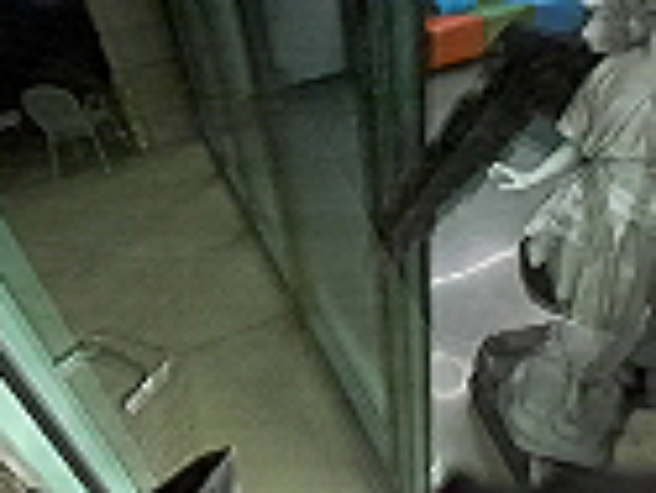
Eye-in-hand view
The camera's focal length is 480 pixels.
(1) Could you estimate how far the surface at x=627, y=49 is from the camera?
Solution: Close to 1.0 m.
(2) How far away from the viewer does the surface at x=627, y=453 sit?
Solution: Close to 1.5 m.
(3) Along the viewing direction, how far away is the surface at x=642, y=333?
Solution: 1.1 m.
